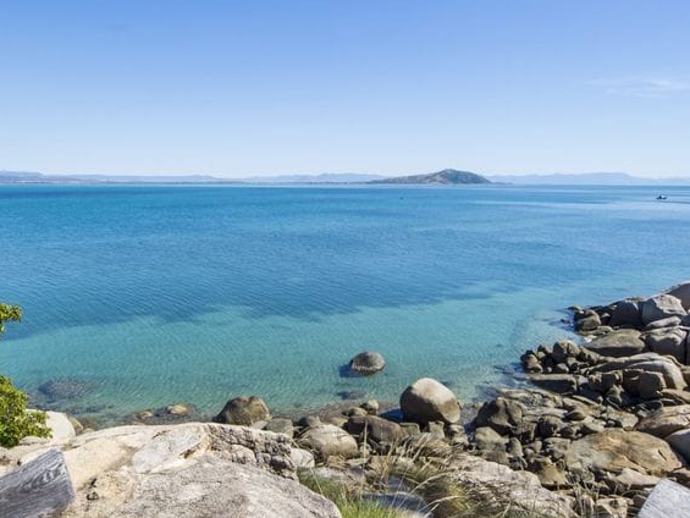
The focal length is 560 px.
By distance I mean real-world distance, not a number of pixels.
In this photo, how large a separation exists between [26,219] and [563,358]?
249 ft

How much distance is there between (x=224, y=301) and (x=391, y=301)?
8.20 meters

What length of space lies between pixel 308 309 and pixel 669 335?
14157 millimetres

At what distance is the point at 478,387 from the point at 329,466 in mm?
7271

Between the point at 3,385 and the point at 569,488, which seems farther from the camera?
the point at 569,488

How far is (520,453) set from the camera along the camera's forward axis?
11.8m

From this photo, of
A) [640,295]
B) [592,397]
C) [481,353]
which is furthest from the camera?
[640,295]

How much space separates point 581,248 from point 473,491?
47.7 m

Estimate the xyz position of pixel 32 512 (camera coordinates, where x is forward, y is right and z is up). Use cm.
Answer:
(266, -159, -130)

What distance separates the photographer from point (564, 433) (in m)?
12.8

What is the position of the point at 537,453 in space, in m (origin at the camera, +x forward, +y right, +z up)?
(11.80, 4.18, -4.28)

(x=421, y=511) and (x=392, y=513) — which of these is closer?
(x=392, y=513)

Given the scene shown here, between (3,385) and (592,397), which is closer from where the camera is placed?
(3,385)

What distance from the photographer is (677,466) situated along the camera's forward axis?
10.8m

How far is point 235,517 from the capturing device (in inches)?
140

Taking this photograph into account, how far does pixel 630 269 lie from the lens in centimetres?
3930

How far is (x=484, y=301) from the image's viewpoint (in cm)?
2794

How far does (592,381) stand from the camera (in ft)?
51.9

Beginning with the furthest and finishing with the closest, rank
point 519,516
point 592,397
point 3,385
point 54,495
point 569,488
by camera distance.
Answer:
point 592,397 → point 569,488 → point 3,385 → point 519,516 → point 54,495

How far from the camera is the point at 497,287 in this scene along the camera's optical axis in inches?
1241

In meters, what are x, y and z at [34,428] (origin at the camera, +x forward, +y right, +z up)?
(8.47, -4.95, -2.72)

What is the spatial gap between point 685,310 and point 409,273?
16.1 meters

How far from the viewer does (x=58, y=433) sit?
10329 millimetres
